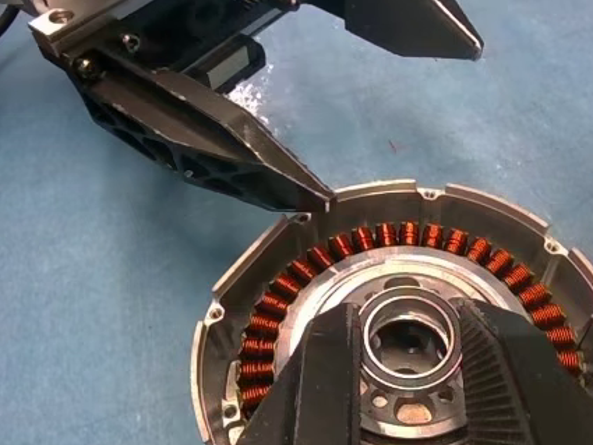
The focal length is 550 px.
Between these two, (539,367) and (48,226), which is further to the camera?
(48,226)

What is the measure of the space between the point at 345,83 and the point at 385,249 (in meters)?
0.154

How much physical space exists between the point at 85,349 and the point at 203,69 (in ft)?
0.327

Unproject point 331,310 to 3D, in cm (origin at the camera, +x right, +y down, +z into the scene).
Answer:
(0.6, 1.4, 8.8)

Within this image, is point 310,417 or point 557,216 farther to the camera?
point 557,216

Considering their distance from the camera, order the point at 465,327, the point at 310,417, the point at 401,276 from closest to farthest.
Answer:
the point at 310,417, the point at 465,327, the point at 401,276

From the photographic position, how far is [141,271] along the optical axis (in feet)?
0.670

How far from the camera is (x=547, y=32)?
27.4 cm

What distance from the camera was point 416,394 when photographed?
9.7 cm

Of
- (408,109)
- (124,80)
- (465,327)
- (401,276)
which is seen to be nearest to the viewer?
(465,327)

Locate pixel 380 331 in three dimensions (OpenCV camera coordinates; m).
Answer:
(0.017, 0.022, 0.108)

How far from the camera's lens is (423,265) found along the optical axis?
118mm

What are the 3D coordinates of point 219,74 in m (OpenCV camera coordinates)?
(-0.024, -0.047, 0.184)

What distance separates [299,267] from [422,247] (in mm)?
28

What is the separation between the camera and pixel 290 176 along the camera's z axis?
0.417 ft

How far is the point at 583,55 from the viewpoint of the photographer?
25.9 centimetres

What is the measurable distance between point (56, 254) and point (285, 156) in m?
0.128

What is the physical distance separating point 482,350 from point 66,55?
11.7cm

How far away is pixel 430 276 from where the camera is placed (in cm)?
11.6

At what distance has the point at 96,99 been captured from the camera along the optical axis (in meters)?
0.143

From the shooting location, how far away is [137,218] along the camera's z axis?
0.220 metres

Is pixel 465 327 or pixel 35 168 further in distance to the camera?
pixel 35 168
